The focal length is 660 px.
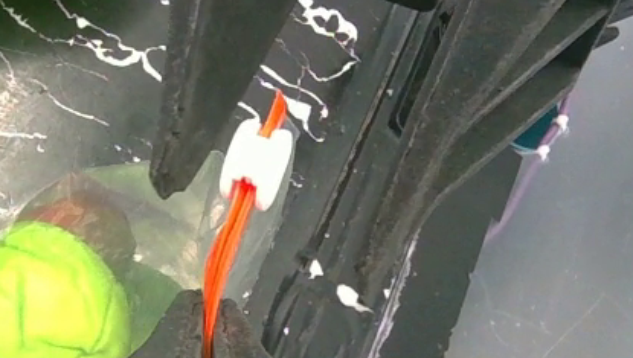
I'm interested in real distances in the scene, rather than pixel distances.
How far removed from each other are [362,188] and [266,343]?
13.3 centimetres

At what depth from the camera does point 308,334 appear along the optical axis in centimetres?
42.6

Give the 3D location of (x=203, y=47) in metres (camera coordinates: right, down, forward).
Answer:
(-0.025, -0.029, 0.145)

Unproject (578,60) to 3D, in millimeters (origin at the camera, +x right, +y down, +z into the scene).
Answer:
(62, -28, 172)

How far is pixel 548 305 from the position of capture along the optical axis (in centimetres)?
53.2

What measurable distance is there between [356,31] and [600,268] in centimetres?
27.9

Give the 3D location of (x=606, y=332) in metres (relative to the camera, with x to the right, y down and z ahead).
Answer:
(0.228, 0.124, 0.554)

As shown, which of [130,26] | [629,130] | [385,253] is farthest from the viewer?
[629,130]

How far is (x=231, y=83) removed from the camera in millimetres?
165

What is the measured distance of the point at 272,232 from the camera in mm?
431

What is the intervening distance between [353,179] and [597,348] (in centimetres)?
24.6

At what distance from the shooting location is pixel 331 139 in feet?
1.553

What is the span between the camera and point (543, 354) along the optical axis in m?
0.518

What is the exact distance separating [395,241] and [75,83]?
1.001 ft

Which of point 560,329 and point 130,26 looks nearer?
point 130,26

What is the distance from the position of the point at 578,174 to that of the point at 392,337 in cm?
23.8

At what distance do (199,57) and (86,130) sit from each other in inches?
10.48

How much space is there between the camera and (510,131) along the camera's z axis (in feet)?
0.553

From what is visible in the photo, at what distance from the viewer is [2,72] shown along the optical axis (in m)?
0.370

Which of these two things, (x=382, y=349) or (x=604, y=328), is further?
(x=604, y=328)

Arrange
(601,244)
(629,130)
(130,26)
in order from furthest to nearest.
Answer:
(629,130) > (601,244) > (130,26)

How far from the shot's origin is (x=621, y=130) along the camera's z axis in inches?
24.72

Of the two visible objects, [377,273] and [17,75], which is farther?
[17,75]
